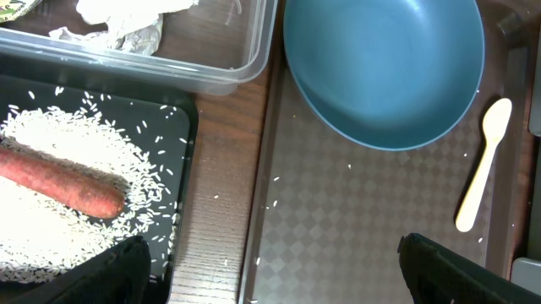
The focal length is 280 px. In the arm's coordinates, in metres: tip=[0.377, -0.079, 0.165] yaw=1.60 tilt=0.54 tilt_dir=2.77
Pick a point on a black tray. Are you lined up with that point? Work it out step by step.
Black tray: at (35, 75)
Spot straight below the gripper: (230, 193)
Error right in the image ≈ -0.163 m
Error up in the image ≈ 0.101 m
Image right, in the arm's axes = (cos(yaw), sin(yaw)) = (cos(1.60), sin(1.60)) = (-0.029, 1.000)
Image up, in the arm's axes = (-sin(yaw), cos(yaw)) = (-1.000, -0.029)
Move = error right × image right + error up × image up = -0.163 × (-0.029, 1.000) + 0.101 × (-1.000, -0.029) = (-0.096, -0.166) m
Target = tip + move = (0.377, -0.079) + (-0.096, -0.166) = (0.281, -0.245) m
Length of the move = √((-0.096)² + (-0.166)²) = 0.192 m
Lined up (within 0.02 m)? 0.192 ≥ 0.02, so no
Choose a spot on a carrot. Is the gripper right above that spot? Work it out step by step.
Carrot: at (79, 191)
Spot straight below the gripper: (230, 193)
Error right in the image ≈ -0.118 m
Error up in the image ≈ 0.006 m
Image right, in the arm's axes = (cos(yaw), sin(yaw)) = (cos(1.60), sin(1.60)) = (-0.029, 1.000)
Image up, in the arm's axes = (-sin(yaw), cos(yaw)) = (-1.000, -0.029)
Move = error right × image right + error up × image up = -0.118 × (-0.029, 1.000) + 0.006 × (-1.000, -0.029) = (-0.003, -0.118) m
Target = tip + move = (0.377, -0.079) + (-0.003, -0.118) = (0.374, -0.197) m
Length of the move = √((-0.003)² + (-0.118)²) = 0.118 m
Lined up (within 0.02 m)? 0.118 ≥ 0.02, so no
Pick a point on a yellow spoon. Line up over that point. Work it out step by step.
Yellow spoon: at (499, 113)
Spot straight below the gripper: (230, 193)
Error right in the image ≈ 0.307 m
Error up in the image ≈ 0.091 m
Image right, in the arm's axes = (cos(yaw), sin(yaw)) = (cos(1.60), sin(1.60)) = (-0.029, 1.000)
Image up, in the arm's axes = (-sin(yaw), cos(yaw)) = (-1.000, -0.029)
Move = error right × image right + error up × image up = 0.307 × (-0.029, 1.000) + 0.091 × (-1.000, -0.029) = (-0.100, 0.304) m
Target = tip + move = (0.377, -0.079) + (-0.100, 0.304) = (0.277, 0.225) m
Length of the move = √((-0.100)² + 0.304²) = 0.320 m
Already lined up (within 0.02 m)? 0.320 ≥ 0.02, so no
